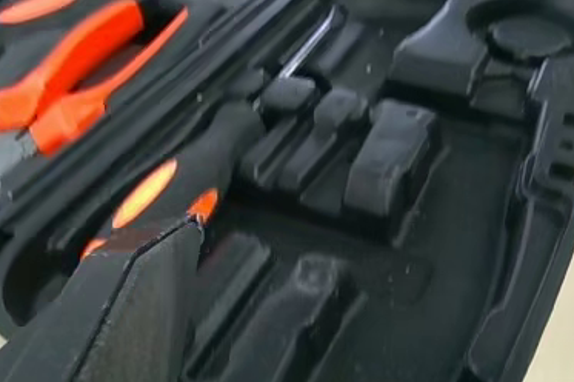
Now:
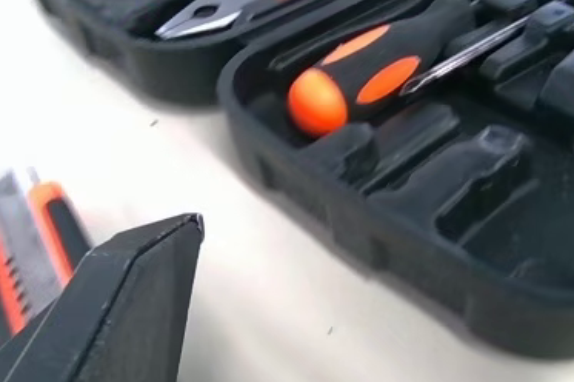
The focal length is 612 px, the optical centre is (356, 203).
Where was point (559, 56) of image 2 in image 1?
[353, 146]
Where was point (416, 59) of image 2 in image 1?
[213, 193]
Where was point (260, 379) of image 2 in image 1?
out of view
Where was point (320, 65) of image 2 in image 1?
[105, 237]
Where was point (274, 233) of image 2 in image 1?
out of view
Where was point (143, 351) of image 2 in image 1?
on the gripper
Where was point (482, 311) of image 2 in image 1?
out of view
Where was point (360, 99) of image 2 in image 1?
hidden
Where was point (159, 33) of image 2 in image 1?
out of view
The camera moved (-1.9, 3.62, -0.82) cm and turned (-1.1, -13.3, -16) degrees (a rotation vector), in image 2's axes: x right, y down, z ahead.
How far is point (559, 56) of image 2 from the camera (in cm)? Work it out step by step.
Match in image 1: (353, 146)
Lens distortion: small
With the camera's turn undone = (353, 146) rotated by (1.1, 13.3, 16) degrees = (514, 154)
Shift in y = 154 - 56 = 98 px
Pixels from centre = 154 - 203 = -49 px
Depth = (focal length * move down - pixels from centre * move ahead) / shift = (612 * 3.62 - (-49) * (-0.82)) / 98 = (2215.44 - 40.18) / 98 = 2175.26 / 98 = 22.2 cm
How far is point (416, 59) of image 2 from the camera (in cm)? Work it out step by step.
Match in image 1: (213, 193)
Lens distortion: small
With the camera's turn undone = (213, 193) rotated by (1.1, 13.3, 16) degrees = (365, 163)
Shift in y = 163 - 59 = 104 px
Pixels from centre = 163 - 203 = -40 px
Depth = (focal length * move down - pixels from centre * move ahead) / shift = (612 * 3.62 - (-40) * (-0.82)) / 104 = (2215.44 - 32.8) / 104 = 2182.64 / 104 = 21.0 cm
